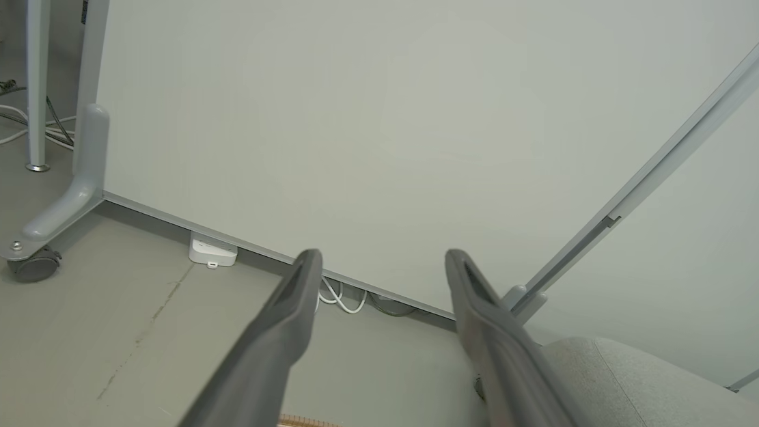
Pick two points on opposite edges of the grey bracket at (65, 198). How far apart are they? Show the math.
True span: about 24.1 cm
Edges: (29, 256), (108, 130)
Apparent span = sqrt((108 - 29)^2 + (256 - 130)^2) = 149 px
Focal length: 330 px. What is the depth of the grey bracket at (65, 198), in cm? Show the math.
Depth = focal length * true span / apparent span = 330 * 24.1 / 149 = 53.4 cm
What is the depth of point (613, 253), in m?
0.819
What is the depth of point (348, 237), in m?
0.731
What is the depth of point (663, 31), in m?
0.535
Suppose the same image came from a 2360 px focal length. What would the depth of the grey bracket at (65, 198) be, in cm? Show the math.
Depth = focal length * true span / apparent span = 2360 * 24.1 / 149 = 381.7 cm
